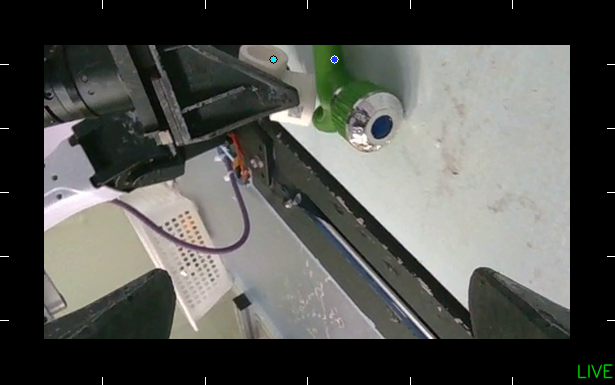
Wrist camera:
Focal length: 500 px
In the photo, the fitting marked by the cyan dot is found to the left of the gripper.
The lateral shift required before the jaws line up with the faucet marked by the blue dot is 8 millimeters right.
